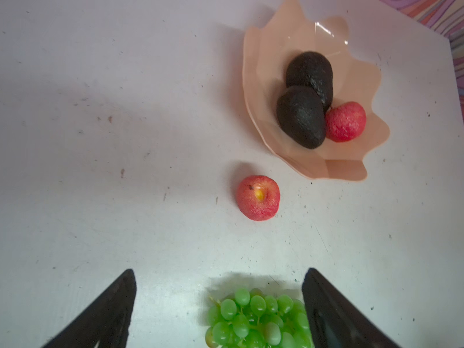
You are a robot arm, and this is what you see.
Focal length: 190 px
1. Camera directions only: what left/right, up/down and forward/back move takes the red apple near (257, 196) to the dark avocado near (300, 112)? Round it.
Right by 6 cm, up by 10 cm, forward by 3 cm.
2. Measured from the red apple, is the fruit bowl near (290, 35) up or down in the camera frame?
Up.
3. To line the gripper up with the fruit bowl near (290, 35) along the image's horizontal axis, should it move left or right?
Right.
